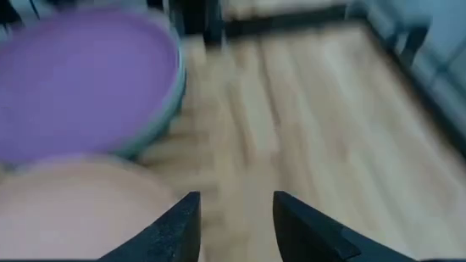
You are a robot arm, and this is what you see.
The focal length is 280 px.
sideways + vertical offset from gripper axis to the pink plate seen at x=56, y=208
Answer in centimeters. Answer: 12.6 centimeters to the left, 5.1 centimeters down
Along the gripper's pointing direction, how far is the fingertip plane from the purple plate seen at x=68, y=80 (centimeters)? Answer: approximately 18.4 centimeters
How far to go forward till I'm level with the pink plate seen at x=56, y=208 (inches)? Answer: approximately 3.0 inches
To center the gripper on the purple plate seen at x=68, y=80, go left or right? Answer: left
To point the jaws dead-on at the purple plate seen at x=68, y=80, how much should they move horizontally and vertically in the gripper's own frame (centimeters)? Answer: 15.7 centimeters to the left, 2.8 centimeters up
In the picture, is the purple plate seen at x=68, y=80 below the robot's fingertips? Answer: no
